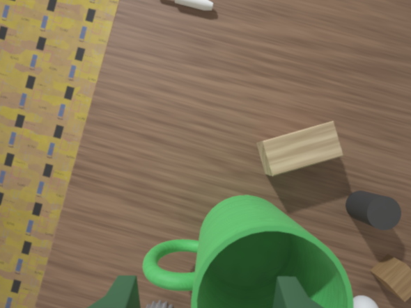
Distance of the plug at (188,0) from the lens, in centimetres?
23.7 cm.
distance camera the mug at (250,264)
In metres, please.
0.240 m.
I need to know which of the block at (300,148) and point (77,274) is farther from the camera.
Point (77,274).
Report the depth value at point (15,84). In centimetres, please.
117.3 cm.
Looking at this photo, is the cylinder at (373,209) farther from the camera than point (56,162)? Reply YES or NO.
NO.
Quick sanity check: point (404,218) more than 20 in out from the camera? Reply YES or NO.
NO.
